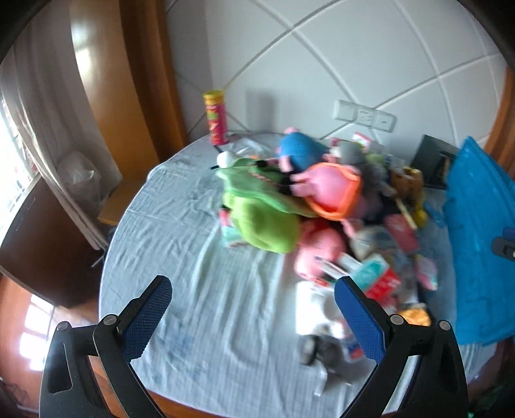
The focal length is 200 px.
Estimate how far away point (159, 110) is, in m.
0.636
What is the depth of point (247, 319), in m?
0.346
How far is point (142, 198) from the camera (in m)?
0.549
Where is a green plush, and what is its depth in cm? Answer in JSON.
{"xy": [267, 228], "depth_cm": 32.4}
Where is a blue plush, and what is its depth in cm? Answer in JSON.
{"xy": [303, 150], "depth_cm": 37.1}
